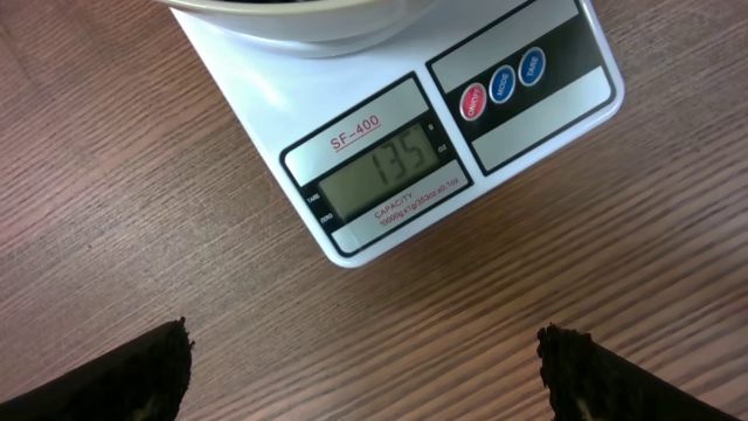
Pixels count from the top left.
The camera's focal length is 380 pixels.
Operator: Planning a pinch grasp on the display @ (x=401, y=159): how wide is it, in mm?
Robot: 21 millimetres, roughly.
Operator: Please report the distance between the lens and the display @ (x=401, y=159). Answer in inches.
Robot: It's about 6.4 inches away.
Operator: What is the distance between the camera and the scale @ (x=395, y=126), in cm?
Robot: That's 16.1 centimetres.
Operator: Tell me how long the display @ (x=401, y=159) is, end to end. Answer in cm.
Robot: Around 5.0 centimetres long.
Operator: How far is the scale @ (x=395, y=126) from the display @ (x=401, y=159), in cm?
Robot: Roughly 1.4 centimetres.
